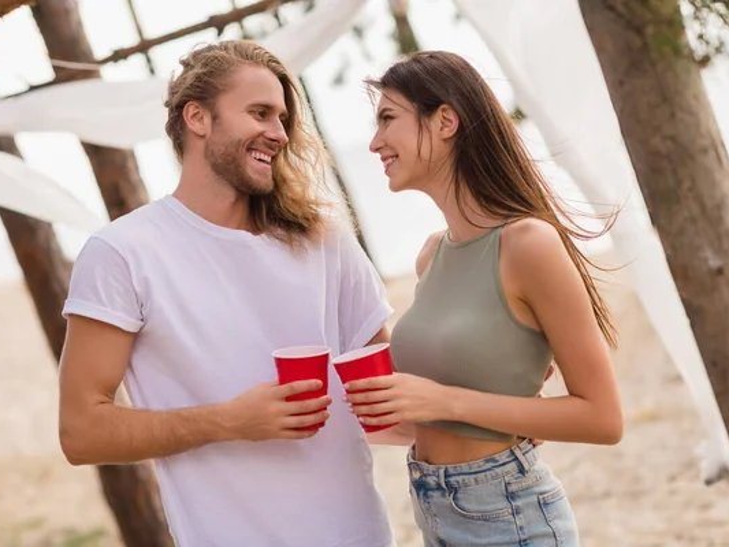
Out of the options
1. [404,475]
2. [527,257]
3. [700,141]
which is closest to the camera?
[527,257]

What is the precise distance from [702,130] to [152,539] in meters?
3.28

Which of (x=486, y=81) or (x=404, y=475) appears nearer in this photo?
(x=486, y=81)

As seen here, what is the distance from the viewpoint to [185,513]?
177 centimetres

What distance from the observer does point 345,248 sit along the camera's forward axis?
2.01m

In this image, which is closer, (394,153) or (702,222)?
(394,153)

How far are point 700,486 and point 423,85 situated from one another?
433cm

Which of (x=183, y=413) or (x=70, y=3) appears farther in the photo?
(x=70, y=3)

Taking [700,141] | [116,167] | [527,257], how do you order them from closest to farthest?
1. [527,257]
2. [700,141]
3. [116,167]

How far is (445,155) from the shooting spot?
1835 mm

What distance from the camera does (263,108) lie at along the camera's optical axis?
76.0 inches

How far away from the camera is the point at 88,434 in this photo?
1643 mm

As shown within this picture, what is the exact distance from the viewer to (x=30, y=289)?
450 centimetres

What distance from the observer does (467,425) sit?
1.70 metres

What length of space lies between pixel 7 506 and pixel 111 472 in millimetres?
4185

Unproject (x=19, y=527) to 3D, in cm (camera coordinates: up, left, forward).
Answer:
(-206, 280, 750)

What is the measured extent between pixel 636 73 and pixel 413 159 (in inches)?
30.2

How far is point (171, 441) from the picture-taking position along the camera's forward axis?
5.41ft

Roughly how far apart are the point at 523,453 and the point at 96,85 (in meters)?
2.29

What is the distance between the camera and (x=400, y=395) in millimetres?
1543

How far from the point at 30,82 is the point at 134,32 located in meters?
3.83

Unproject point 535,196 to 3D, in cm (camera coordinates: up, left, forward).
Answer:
(15, -33, 179)

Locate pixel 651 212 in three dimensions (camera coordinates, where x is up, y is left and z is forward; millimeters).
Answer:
(157, -741, 2400)
